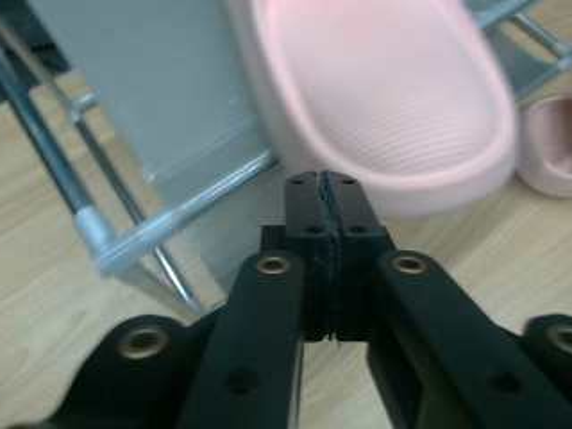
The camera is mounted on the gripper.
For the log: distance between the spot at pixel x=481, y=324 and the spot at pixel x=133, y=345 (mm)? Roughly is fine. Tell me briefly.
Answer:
Best guess: 55 mm.
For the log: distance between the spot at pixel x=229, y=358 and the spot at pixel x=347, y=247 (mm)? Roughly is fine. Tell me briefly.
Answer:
Best guess: 39 mm.
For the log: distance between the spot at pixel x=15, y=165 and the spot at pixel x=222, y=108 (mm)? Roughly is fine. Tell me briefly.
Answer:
Best guess: 304 mm.
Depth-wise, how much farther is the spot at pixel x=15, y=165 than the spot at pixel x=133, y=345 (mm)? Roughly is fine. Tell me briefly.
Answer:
Roughly 310 mm farther from the camera.
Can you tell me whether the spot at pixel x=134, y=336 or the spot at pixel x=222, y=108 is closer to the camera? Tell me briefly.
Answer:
The spot at pixel x=134, y=336.
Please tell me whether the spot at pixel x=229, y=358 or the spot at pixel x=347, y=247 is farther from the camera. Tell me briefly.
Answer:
Farther: the spot at pixel x=347, y=247
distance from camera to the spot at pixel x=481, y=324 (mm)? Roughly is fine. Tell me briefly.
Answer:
Looks like 60 mm.
